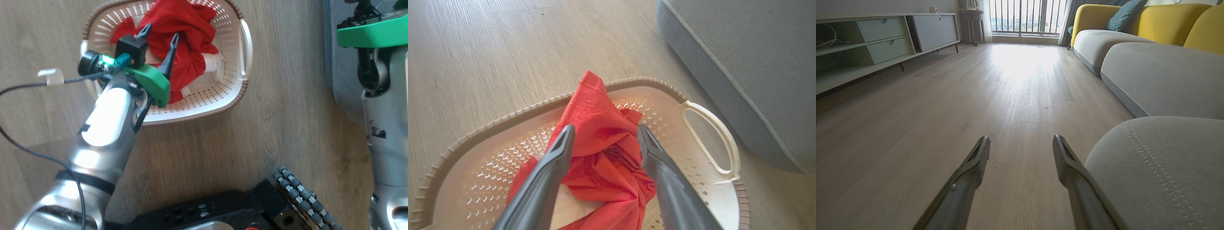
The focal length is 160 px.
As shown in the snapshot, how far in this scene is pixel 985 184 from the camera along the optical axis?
0.538 m

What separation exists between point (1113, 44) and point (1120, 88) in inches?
20.78

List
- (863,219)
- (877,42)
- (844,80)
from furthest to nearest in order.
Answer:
(877,42)
(844,80)
(863,219)

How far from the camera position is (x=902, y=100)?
104.9 centimetres

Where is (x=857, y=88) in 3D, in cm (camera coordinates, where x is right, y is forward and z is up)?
(-130.9, 122.2, 21.3)

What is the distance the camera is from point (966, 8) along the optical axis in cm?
284.0

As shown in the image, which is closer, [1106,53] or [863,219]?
[863,219]

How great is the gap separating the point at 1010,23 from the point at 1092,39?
2.268 m

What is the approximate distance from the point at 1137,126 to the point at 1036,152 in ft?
1.473

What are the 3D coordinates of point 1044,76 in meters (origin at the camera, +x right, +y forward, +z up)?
(0.234, 1.481, 0.352)

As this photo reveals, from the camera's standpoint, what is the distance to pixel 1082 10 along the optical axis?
2167 mm

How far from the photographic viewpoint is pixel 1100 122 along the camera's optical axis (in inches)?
33.61

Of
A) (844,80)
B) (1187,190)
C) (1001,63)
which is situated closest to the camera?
(1187,190)

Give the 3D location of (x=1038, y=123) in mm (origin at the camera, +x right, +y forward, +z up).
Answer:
(102, 850, -50)

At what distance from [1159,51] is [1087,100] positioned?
0.460 meters

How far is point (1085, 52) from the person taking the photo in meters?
1.698

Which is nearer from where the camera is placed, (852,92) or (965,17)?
(852,92)

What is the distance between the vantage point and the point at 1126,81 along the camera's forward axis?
0.932 meters

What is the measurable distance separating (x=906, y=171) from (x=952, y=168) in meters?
0.168

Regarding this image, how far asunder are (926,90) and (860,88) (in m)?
0.576

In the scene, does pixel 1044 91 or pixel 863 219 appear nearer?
pixel 863 219

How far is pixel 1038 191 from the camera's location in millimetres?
522

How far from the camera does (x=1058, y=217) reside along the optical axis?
452 mm
